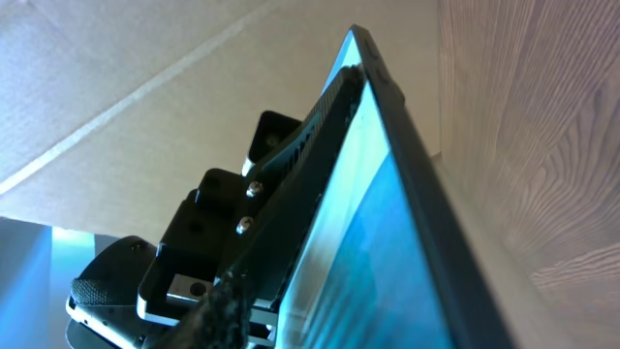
How far left or right should I steer the arm to line up with the cardboard at (142, 80), in mm? -> left by 211
Would moving the gripper 140 mm in its pointing direction leave it still before the cardboard at (142, 80)? True or false? -> true
Which one, up or down in the camera frame, makes the tool point straight at the cardboard at (142, 80)? -> up
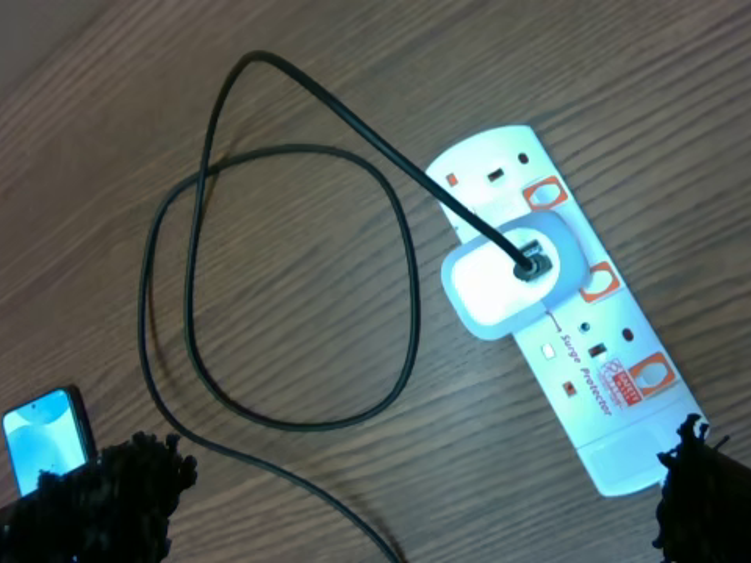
How far left or right should I steer the arm to line up with the power strip at (620, 396), in mm? -> right by 99
Would moving the gripper 100 mm in its pointing direction leave it still before the phone at (46, 427)? True or false? -> true
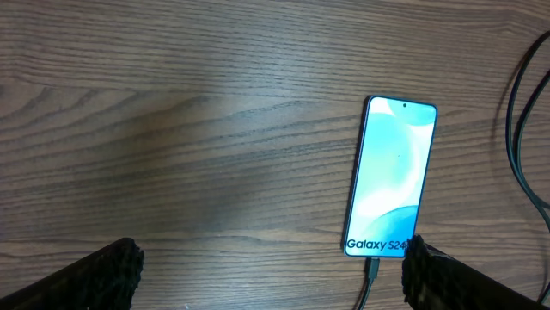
How far left or right should I steer the arm to line up with the phone at (398, 128), in mm? -> right by 117
Would moving the gripper 100 mm in its pointing direction leave it still before the phone at (398, 128)? True or false? -> true
